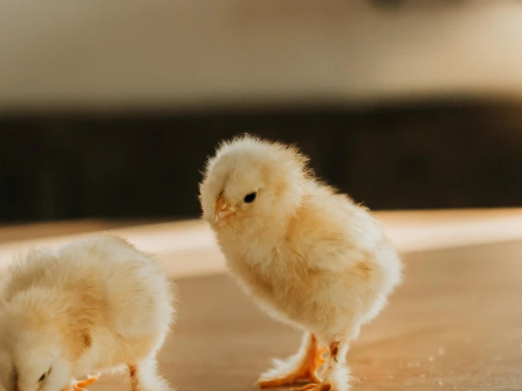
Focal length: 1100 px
What is the true length of the baby chick seen at (299, 255), not its size in pixels?
[a] 6.1 centimeters
[b] 15.8 centimeters
[c] 9.8 centimeters

[c] 9.8 centimeters

How much is the width of the baby chick seen at (299, 255)?
[a] 5.3 centimeters
[b] 8.1 centimeters

[a] 5.3 centimeters

